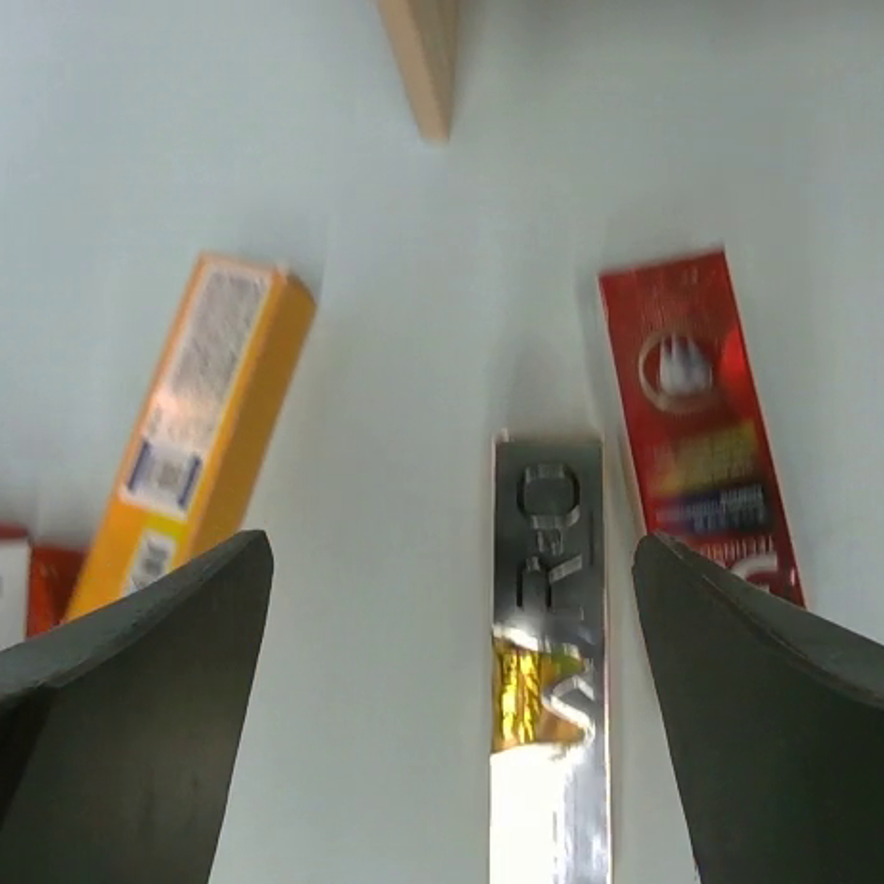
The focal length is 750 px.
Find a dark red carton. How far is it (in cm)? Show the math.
Position in the image: (701, 467)
Edges: (630, 454), (764, 424)
Size in pixels = √((764 - 630)² + (454 - 424)²) = 137 px
Real size ≈ 5.5 cm
Depth = focal length · real size / size in pixels = 750 · 5.5 / 137 = 30.1 cm
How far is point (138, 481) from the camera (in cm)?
34.1
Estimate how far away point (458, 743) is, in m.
0.335
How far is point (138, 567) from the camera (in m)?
0.334
